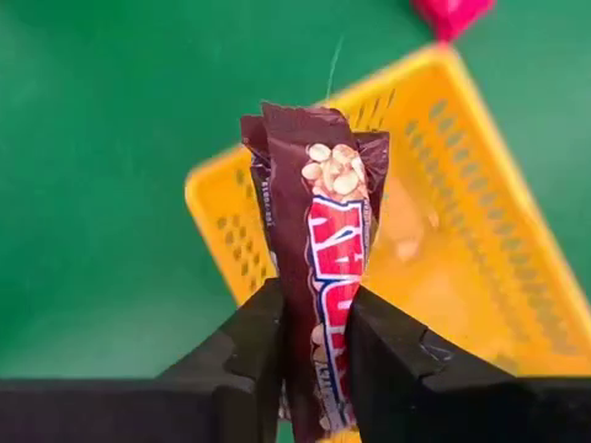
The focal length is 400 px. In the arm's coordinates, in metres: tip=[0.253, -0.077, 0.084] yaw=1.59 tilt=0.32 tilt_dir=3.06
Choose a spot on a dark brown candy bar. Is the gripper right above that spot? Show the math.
Dark brown candy bar: pixel (321, 196)
Going straight down, the gripper lands at: (311, 295)
Error right in the image ≈ -0.001 m
Error up in the image ≈ 0.026 m
Image right, in the arm's axes = (cos(yaw), sin(yaw)) = (cos(1.59), sin(1.59)) = (-0.019, 1.000)
Image up, in the arm's axes = (-sin(yaw), cos(yaw)) = (-1.000, -0.019)
Move = error right × image right + error up × image up = -0.001 × (-0.019, 1.000) + 0.026 × (-1.000, -0.019) = (-0.026, -0.001) m
Goal = tip + move = (0.253, -0.077) + (-0.026, -0.001) = (0.227, -0.078) m
Length of the move = √((-0.026)² + (-0.001)²) = 0.026 m
Lined up (within 0.02 m)? 0.026 ≥ 0.02, so no
